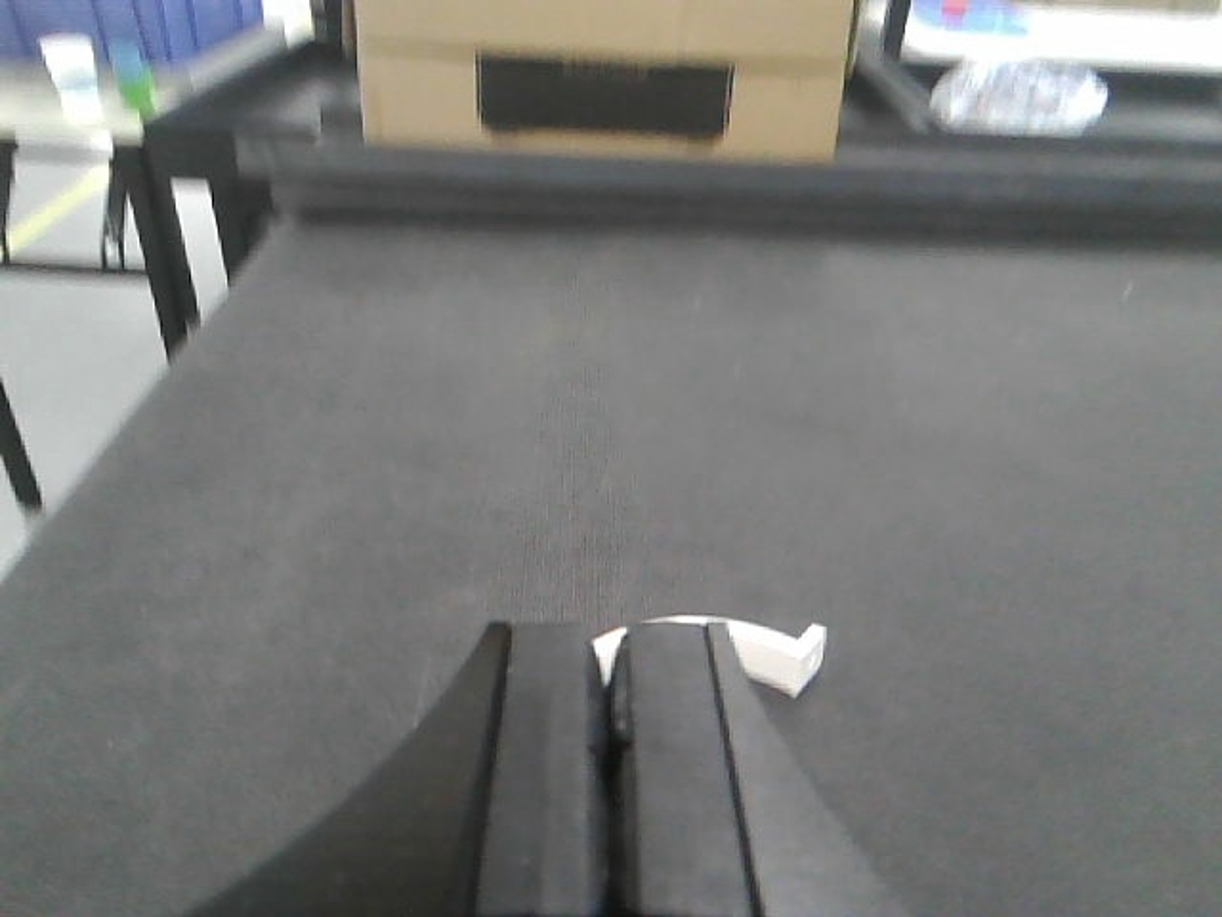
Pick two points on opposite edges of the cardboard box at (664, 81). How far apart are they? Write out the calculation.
True size ≈ 45.8 cm
Endpoints: (361, 81), (841, 81)
Size in the image = 841 − 361 = 480 px
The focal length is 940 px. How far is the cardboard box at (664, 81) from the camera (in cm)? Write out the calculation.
Depth = focal length × true size ÷ size in the image = 940 × 45.8 ÷ 480 = 89.7 cm
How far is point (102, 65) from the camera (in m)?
1.43
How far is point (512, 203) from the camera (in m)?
0.94
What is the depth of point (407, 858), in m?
0.07
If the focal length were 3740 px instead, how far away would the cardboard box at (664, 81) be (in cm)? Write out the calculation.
Depth = focal length × true size ÷ size in the image = 3740 × 45.8 ÷ 480 = 356.9 cm
